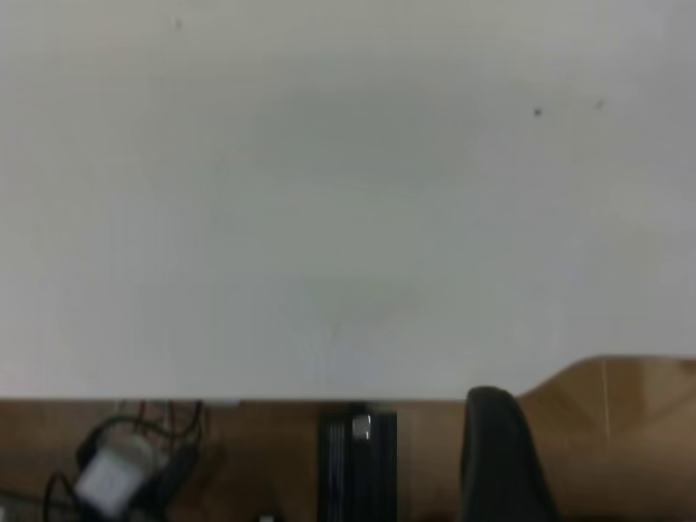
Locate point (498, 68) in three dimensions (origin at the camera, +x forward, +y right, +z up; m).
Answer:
(0.418, 0.085, 0.108)

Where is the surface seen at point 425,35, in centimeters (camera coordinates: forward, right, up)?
(42.1, 4.3, 12.7)

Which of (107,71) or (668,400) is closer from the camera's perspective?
(107,71)

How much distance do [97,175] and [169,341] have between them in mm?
99

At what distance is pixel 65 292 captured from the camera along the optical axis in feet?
1.283

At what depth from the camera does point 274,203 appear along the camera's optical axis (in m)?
0.402

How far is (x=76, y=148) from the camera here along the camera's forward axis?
15.94 inches

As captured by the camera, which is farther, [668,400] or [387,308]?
[668,400]

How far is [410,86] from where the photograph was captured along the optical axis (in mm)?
416

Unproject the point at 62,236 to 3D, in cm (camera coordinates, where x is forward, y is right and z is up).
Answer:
(39.6, -15.2, 1.3)

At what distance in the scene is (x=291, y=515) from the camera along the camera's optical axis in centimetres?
152.4

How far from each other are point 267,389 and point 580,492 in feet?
4.298

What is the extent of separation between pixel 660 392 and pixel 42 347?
4.684 feet

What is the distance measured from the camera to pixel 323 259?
39.7 centimetres

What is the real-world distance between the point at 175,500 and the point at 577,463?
83.0cm

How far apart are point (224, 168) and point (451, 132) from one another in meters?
0.127

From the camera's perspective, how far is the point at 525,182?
0.408 metres

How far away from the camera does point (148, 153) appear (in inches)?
15.95

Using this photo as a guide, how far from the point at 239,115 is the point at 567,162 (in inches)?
7.20

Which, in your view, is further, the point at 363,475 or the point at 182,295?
the point at 363,475

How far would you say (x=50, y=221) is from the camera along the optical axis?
398mm
